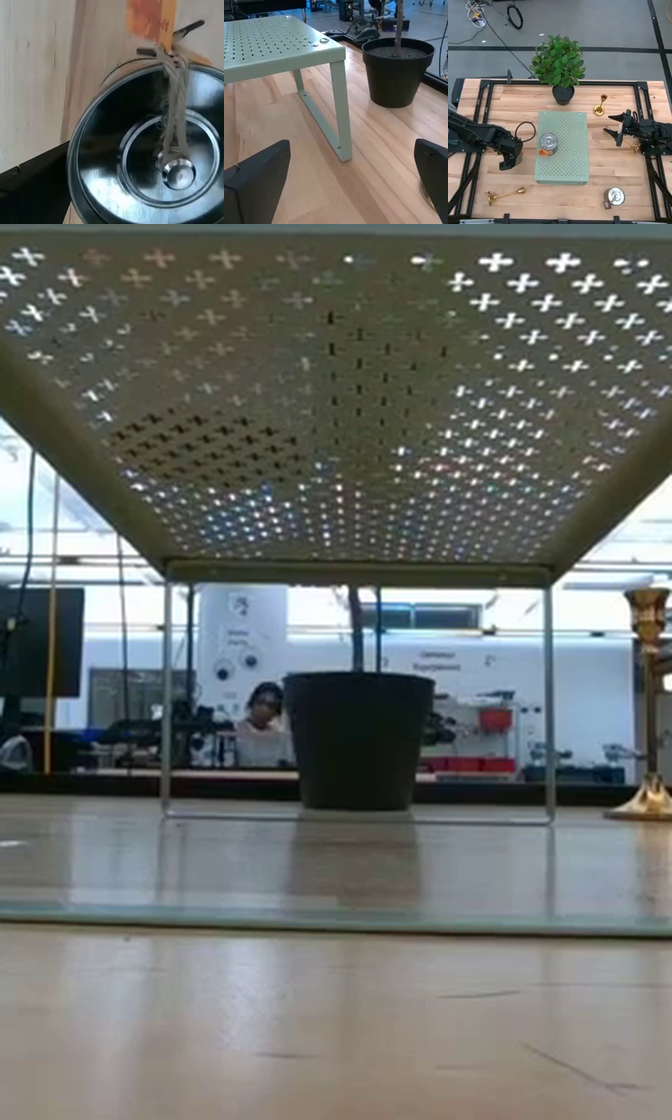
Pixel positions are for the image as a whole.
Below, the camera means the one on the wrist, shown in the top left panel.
- camera depth of the orange tag near column 149, row 10: 14.9 centimeters.
- sideways alignment to the orange tag near column 149, row 10: Left 0.7 centimeters.
- the squat silver holder near column 173, row 157 range from camera: 7.6 centimeters.
